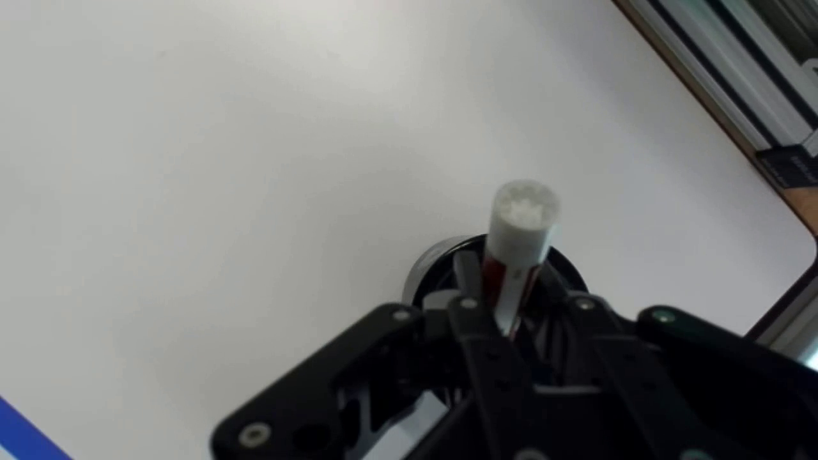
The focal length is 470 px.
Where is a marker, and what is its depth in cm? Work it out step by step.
Pixel: (526, 202)
Edges: (485, 249), (541, 263)
Span in pixels = √((541 - 485)² + (263 - 249)²) = 58 px
True span ≈ 1.7 cm
Depth = focal length × true span / span in pixels = 470 × 1.7 / 58 = 13.8 cm
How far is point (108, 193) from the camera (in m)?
0.312
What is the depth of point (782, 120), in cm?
32.7
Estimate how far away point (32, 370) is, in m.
0.311
